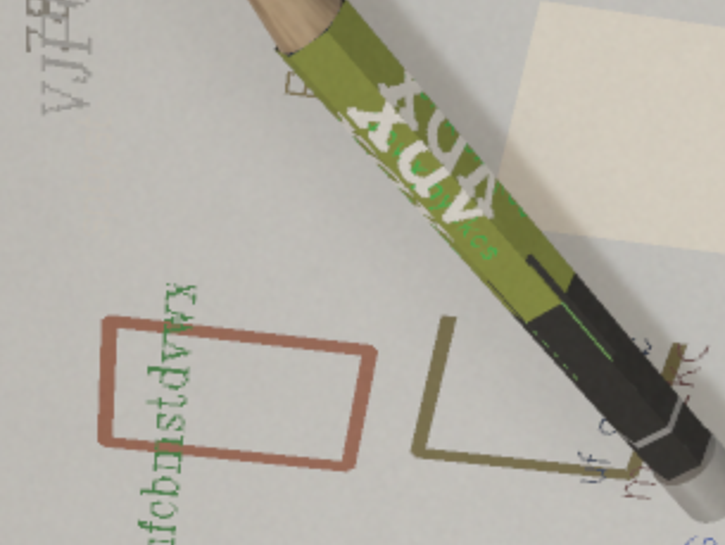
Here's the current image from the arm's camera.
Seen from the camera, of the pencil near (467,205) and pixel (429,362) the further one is pixel (429,362).
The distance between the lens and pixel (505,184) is 17 centimetres.
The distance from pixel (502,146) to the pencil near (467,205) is 1 centimetre.
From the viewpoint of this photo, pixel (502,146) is 16 centimetres away.
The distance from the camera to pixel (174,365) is 18 centimetres.
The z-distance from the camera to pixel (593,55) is 16 centimetres.
